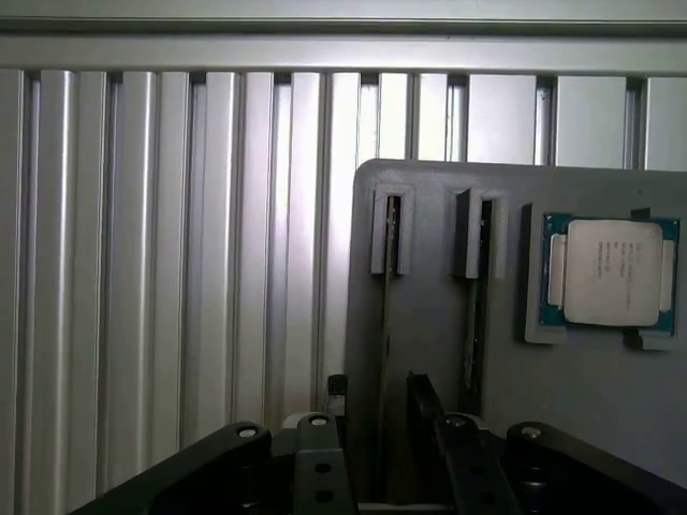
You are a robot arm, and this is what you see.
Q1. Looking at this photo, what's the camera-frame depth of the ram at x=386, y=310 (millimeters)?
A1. around 182 mm

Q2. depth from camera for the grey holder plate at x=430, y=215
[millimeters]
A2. around 184 mm

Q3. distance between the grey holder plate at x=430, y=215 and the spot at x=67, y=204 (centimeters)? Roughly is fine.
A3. around 17 cm

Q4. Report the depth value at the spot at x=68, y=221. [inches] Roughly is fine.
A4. around 8 in

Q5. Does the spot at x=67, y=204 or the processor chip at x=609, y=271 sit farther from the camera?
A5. the spot at x=67, y=204

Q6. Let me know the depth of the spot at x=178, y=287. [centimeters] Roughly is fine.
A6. around 20 cm

